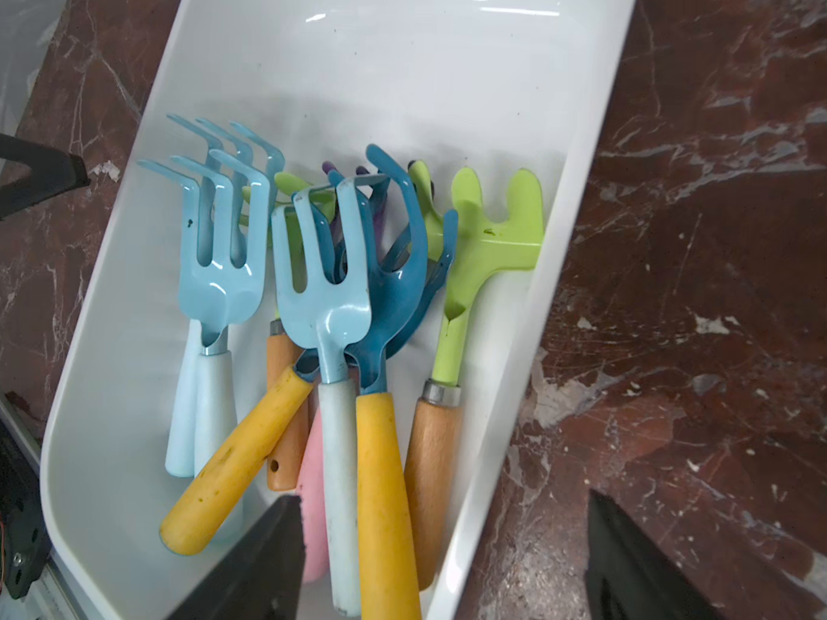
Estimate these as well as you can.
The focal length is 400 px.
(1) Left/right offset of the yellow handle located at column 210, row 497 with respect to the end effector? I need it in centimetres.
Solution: left: 11.1
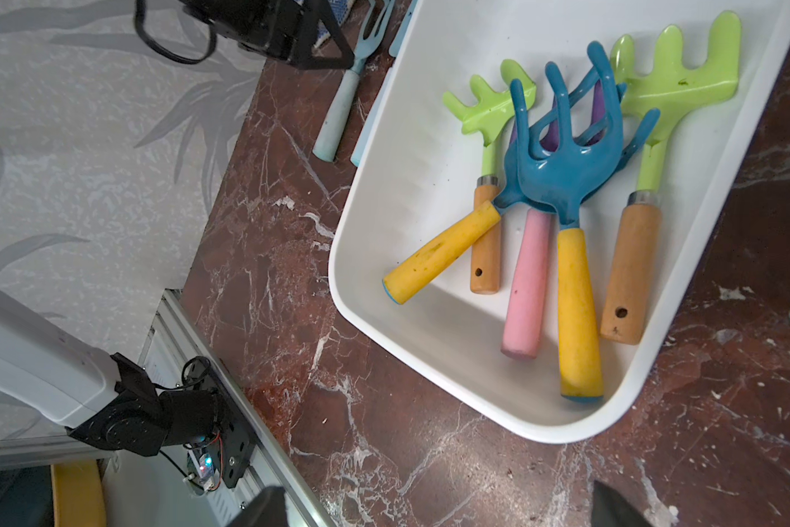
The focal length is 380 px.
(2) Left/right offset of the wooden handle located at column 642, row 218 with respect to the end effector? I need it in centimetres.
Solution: right: 12.5
